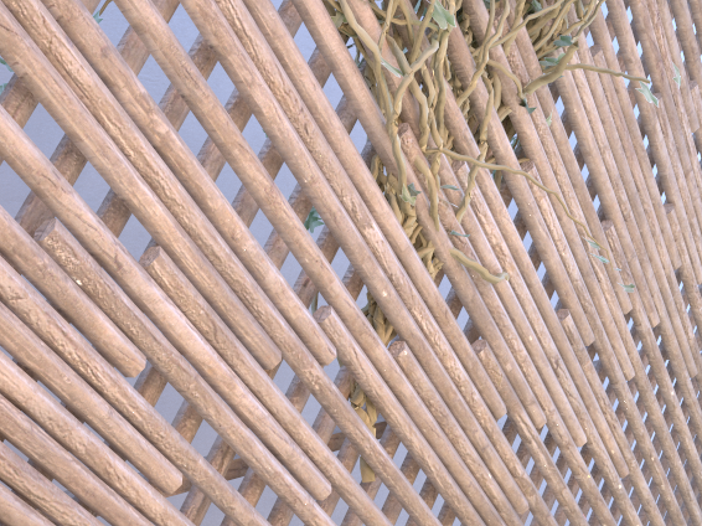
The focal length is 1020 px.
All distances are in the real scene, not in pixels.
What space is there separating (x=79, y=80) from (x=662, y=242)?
61.3 inches

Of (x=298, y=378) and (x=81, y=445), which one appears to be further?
(x=298, y=378)

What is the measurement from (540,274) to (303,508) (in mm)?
3030

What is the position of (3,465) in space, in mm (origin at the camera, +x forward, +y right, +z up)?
(1112, -377, -205)

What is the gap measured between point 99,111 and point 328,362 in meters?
0.47

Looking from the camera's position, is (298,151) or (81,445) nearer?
(81,445)

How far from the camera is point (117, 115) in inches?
50.5

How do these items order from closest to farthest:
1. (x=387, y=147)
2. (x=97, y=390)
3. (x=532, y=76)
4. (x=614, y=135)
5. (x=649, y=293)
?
(x=97, y=390) → (x=387, y=147) → (x=532, y=76) → (x=614, y=135) → (x=649, y=293)

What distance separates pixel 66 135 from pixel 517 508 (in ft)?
3.59

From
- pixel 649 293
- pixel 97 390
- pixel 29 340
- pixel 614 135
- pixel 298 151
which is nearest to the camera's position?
pixel 29 340

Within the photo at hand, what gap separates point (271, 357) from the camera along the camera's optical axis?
57.2 inches

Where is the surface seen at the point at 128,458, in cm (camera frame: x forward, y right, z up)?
(126, -27, -22)

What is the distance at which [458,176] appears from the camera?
1.83 metres

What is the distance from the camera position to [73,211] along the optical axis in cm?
123

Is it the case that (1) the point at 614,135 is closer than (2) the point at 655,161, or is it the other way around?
(1) the point at 614,135

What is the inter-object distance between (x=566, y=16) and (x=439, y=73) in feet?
1.41

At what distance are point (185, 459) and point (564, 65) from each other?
0.92 metres

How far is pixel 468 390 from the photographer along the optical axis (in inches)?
72.3

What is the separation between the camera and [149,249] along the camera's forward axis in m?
1.33

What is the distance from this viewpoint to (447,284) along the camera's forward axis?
398 cm

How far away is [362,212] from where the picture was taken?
162 cm

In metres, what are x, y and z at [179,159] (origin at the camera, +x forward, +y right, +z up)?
(1.35, -0.20, 0.11)

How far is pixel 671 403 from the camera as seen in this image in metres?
2.55
